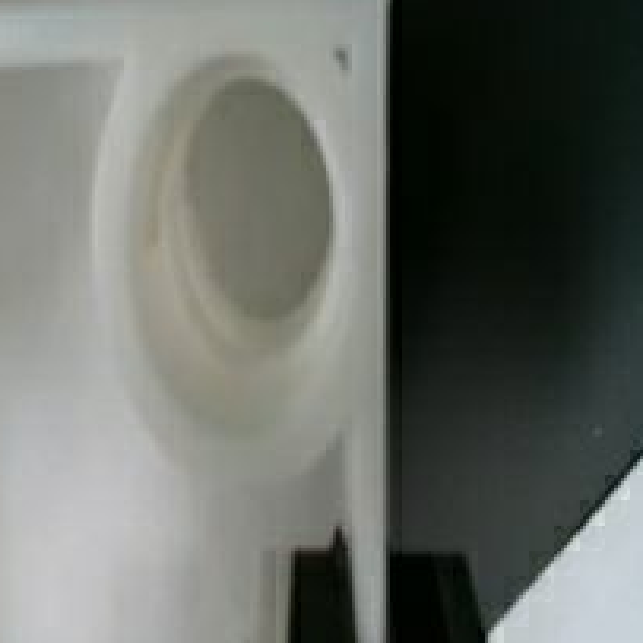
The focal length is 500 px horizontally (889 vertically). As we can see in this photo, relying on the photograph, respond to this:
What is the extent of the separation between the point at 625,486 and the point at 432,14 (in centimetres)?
7.1

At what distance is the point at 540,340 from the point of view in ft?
0.336

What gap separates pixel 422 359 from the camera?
0.102 meters

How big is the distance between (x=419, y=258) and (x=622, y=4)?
0.150ft

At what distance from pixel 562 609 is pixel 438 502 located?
0.033 m

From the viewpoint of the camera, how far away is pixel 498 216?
98mm

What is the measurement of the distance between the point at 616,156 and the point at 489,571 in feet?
0.180

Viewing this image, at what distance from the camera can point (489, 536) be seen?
109 mm

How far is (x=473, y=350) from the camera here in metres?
0.102

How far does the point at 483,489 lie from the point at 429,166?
4.1 cm

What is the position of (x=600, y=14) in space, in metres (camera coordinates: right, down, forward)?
(0.052, -0.032, 0.093)

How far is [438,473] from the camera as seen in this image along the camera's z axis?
0.349ft

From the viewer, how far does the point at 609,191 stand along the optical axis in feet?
0.321

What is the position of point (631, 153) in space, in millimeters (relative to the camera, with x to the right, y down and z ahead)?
(61, -18, 97)

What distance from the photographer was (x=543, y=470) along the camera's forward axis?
107mm

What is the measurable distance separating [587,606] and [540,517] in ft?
0.058

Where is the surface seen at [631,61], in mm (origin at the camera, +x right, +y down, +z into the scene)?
(59, -28, 94)

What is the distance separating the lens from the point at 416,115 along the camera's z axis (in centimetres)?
9.5
